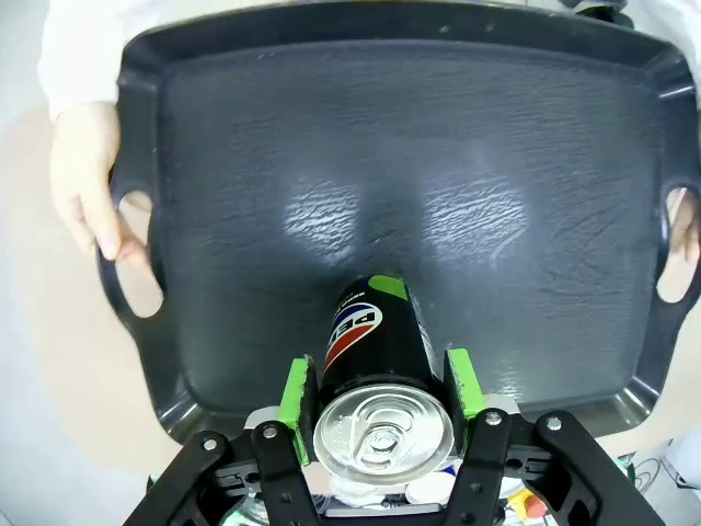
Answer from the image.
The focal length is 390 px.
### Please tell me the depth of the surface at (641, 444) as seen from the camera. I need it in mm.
494 mm from the camera.

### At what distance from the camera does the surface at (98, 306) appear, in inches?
About 18.3 in from the camera.

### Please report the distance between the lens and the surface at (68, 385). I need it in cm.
That's 50.8 cm.

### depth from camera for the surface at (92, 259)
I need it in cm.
44.7 cm, roughly.

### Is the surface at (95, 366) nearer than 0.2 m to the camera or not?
No

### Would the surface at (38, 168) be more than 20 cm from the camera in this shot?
Yes

